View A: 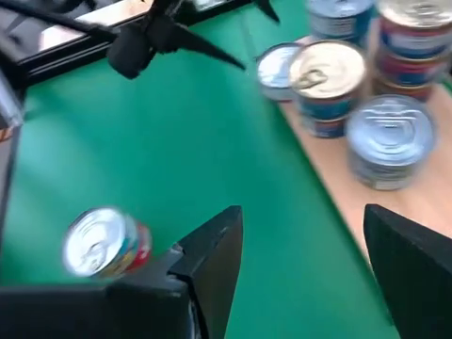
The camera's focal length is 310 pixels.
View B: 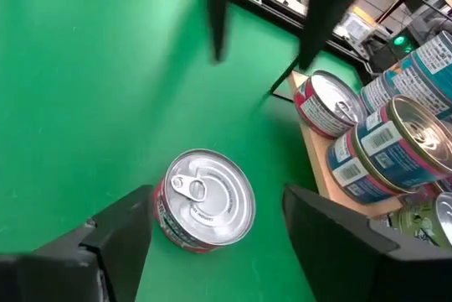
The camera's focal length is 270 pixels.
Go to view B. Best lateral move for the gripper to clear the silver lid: left.
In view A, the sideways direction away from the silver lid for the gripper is left.
